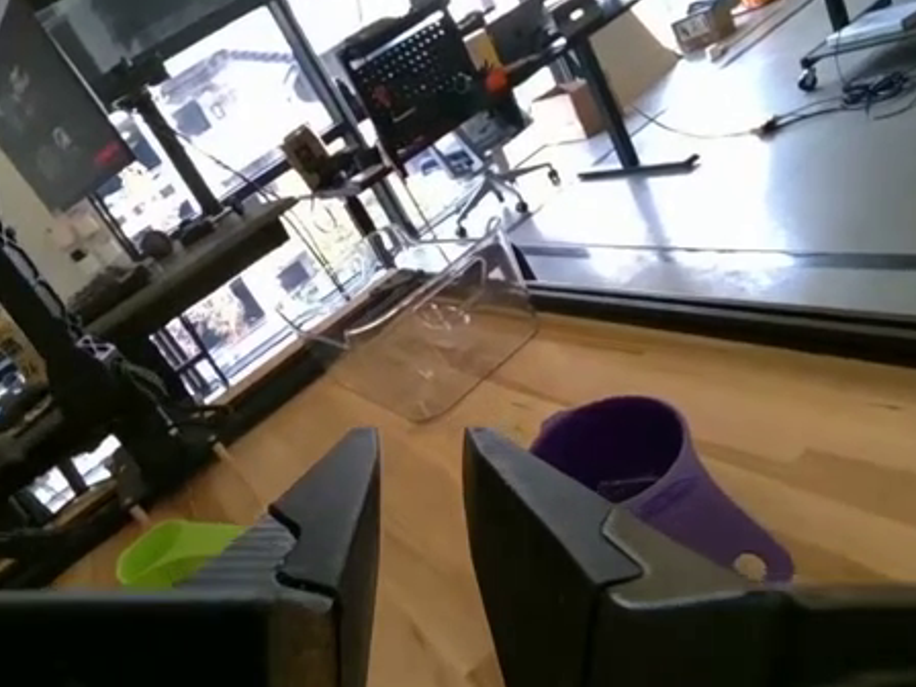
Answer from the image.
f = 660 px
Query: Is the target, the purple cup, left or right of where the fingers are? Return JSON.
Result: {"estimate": "right"}
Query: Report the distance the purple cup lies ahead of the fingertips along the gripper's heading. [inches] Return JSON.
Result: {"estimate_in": 8.8}
